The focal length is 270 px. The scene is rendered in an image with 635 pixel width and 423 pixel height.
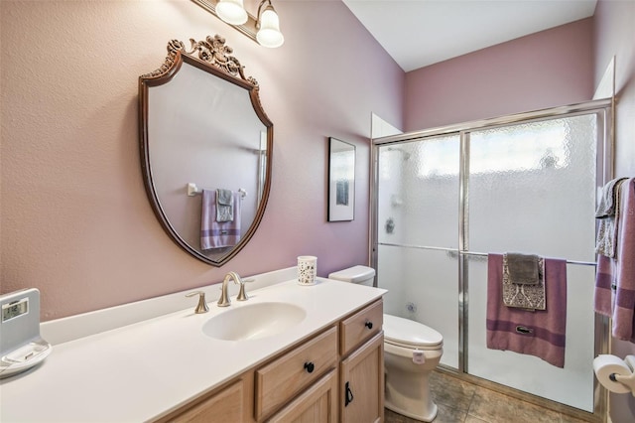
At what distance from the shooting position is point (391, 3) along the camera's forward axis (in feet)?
6.63

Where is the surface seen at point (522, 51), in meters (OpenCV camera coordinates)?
(1.79, -1.40, 2.40)

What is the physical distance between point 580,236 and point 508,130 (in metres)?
0.82

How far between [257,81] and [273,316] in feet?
3.80

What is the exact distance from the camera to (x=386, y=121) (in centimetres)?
268

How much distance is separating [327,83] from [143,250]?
5.08 ft

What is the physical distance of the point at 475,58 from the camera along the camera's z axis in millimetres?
2617

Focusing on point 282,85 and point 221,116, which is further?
point 282,85

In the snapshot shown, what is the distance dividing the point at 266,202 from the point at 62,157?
31.8 inches

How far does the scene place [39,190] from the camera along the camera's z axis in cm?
80

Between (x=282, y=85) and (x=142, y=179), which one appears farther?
(x=282, y=85)

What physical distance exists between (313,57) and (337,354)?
173cm

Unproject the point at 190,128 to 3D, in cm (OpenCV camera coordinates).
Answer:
(-53, -35, 116)

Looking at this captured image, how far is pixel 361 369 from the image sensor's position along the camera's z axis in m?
1.24

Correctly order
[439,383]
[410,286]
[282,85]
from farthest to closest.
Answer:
[410,286], [439,383], [282,85]

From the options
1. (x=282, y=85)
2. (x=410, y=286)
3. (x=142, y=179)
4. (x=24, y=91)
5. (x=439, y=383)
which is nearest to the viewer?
(x=24, y=91)

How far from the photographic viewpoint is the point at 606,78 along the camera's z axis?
173 centimetres

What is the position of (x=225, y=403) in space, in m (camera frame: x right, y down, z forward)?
(-0.23, 0.48, 0.68)

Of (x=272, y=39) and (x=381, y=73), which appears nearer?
(x=272, y=39)

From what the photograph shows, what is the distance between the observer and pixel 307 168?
1.74m

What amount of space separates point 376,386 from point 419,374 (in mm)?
420

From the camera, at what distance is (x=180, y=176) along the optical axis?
1.12 m

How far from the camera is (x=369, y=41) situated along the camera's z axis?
2381mm
